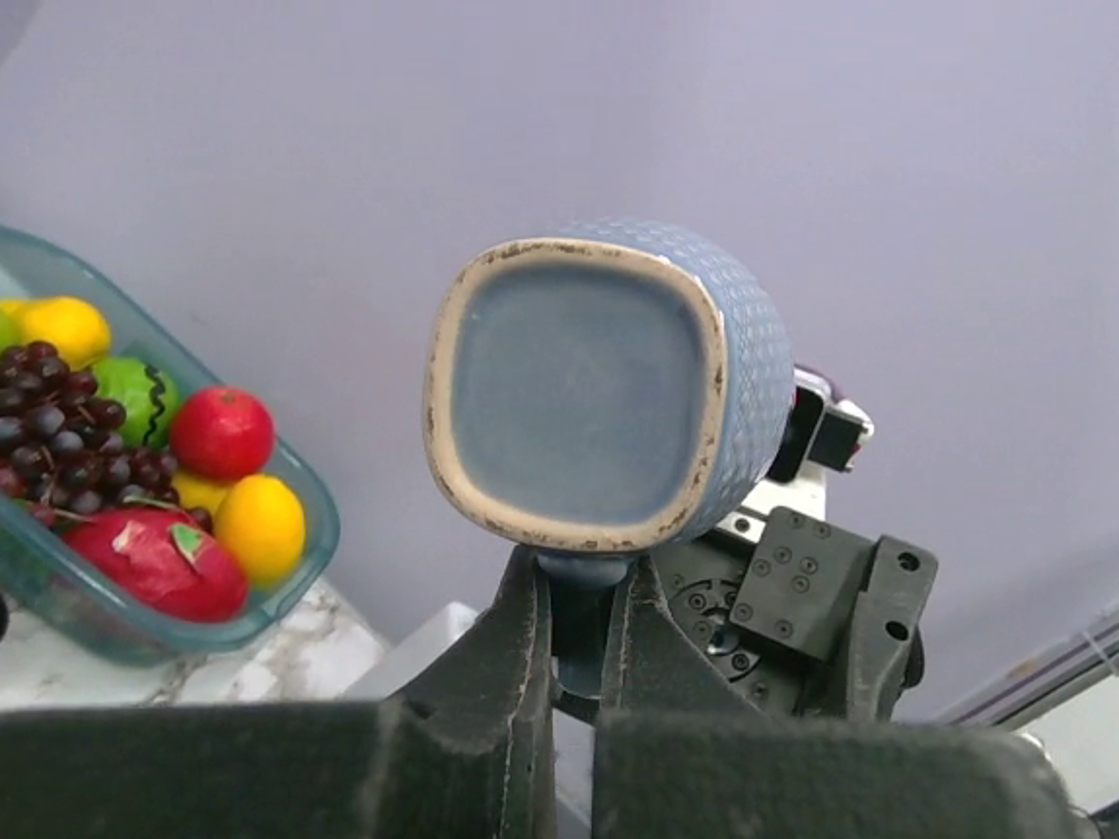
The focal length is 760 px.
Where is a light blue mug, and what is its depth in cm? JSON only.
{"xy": [610, 370], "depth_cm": 10.7}
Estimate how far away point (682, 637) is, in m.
0.100
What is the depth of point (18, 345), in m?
0.536
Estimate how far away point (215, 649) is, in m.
0.513
